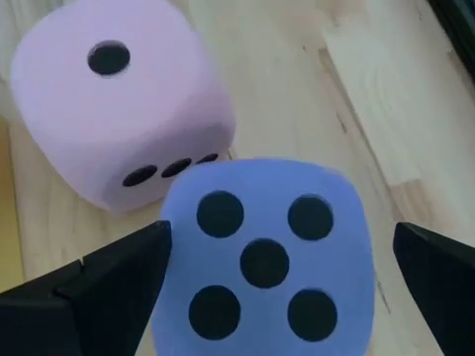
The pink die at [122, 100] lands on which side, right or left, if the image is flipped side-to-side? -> Right
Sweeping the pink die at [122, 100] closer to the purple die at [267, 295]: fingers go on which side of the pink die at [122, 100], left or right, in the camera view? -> Left
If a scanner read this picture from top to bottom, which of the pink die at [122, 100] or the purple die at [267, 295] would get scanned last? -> The purple die
